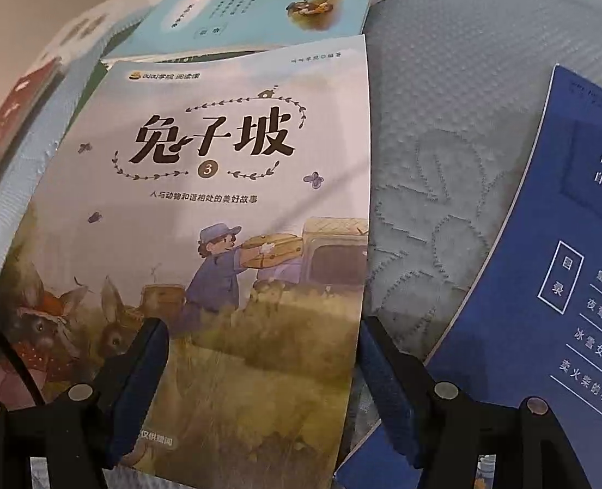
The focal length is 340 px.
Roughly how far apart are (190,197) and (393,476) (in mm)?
148

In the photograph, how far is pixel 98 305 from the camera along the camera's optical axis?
0.452 ft

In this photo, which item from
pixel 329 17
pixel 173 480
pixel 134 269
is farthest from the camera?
pixel 329 17

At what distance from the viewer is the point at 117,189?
164mm

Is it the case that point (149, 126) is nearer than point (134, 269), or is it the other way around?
point (134, 269)

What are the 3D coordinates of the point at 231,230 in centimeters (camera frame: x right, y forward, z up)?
(-3.0, 14.4, 0.6)

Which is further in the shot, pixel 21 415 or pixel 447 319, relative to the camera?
pixel 447 319

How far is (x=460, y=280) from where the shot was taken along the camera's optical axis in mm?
113

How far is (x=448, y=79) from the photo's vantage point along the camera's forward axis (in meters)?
0.145

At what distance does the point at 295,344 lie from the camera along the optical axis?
0.120 meters

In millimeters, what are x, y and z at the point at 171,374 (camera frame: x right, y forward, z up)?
(-52, 124, -55)

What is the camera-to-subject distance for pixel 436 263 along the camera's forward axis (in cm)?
11.8

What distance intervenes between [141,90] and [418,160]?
18.4 cm

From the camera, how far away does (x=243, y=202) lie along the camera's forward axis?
148 mm

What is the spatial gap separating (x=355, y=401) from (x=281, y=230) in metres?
0.073

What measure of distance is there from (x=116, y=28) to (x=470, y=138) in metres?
0.443

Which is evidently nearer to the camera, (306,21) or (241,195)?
(241,195)

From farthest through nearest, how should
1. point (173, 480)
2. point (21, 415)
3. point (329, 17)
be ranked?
point (329, 17) → point (173, 480) → point (21, 415)

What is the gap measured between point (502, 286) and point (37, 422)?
0.150 meters

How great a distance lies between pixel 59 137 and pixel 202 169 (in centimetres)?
20.5

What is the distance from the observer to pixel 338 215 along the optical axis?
135 mm

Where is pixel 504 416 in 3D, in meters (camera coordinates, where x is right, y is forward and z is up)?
(0.056, 0.069, -0.045)

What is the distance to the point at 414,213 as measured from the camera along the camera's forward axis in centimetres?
12.7
